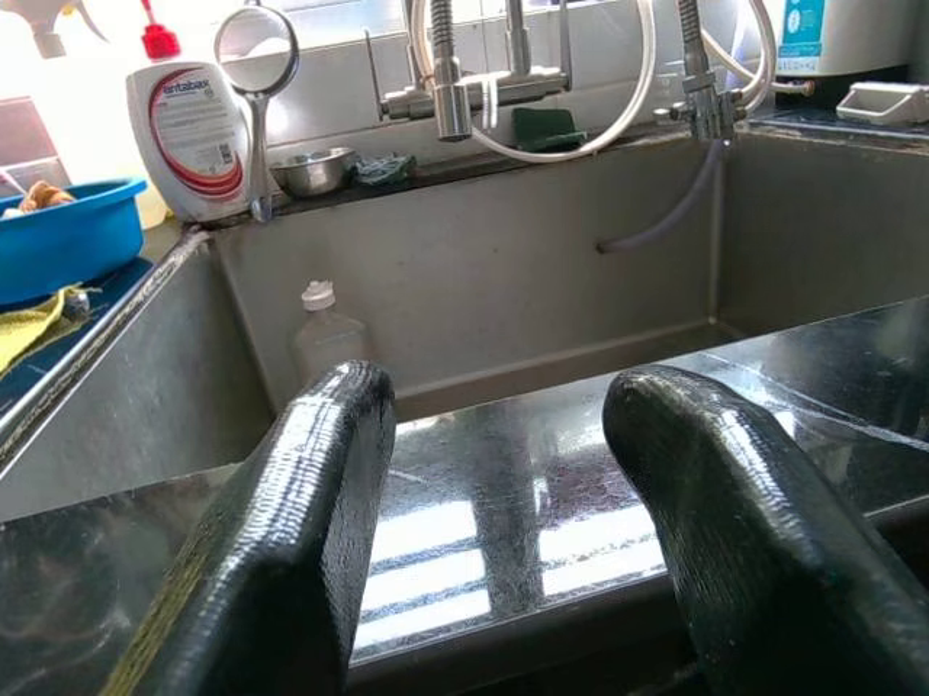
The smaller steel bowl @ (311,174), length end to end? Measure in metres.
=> 0.075
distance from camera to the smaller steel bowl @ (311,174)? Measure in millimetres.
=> 536
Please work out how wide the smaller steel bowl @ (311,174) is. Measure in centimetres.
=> 3.9
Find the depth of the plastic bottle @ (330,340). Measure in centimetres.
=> 53.2
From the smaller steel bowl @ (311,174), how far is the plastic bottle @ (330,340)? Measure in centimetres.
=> 15.5
